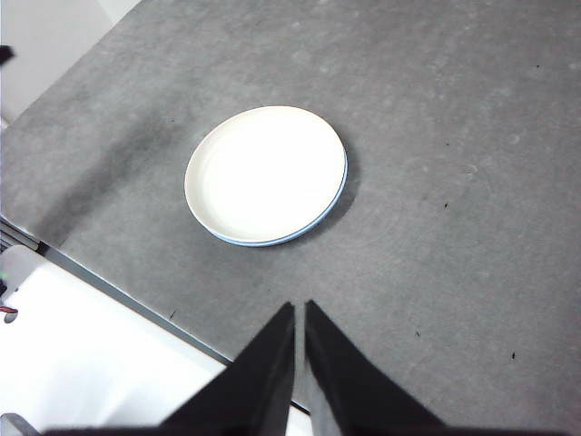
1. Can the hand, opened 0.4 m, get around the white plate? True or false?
True
